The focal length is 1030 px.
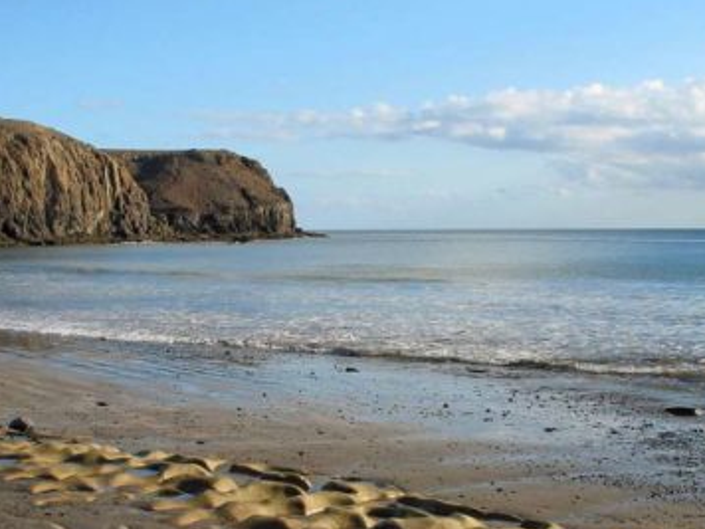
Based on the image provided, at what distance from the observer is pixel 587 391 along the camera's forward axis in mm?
14950

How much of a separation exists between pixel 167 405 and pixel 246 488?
5.37 m

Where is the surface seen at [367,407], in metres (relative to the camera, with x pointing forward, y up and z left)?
(13.22, -1.84, -0.19)

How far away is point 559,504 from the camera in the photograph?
8288 mm

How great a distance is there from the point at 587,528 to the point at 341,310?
23.6 metres

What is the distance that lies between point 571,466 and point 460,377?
6710mm

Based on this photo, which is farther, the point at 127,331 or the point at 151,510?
the point at 127,331

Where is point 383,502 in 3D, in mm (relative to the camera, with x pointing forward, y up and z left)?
(7942, -1845, -238)

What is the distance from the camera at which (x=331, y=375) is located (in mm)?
16489

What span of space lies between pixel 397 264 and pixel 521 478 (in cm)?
6999

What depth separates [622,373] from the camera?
16.8 meters

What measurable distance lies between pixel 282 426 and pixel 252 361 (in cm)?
665

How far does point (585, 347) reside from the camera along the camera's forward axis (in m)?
20.6

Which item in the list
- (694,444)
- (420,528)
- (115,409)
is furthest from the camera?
(115,409)

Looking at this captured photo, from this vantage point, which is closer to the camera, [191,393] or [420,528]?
[420,528]

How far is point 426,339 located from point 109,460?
13.5 metres

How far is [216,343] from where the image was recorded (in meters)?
21.4

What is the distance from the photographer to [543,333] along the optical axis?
23473 millimetres

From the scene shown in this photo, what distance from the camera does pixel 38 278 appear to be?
4913 centimetres

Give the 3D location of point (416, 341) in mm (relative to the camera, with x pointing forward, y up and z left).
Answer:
(21677, -1633, -1354)

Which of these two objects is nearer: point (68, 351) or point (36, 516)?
point (36, 516)

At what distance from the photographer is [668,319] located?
89.1ft

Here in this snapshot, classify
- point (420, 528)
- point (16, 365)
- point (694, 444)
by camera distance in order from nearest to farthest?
point (420, 528) < point (694, 444) < point (16, 365)
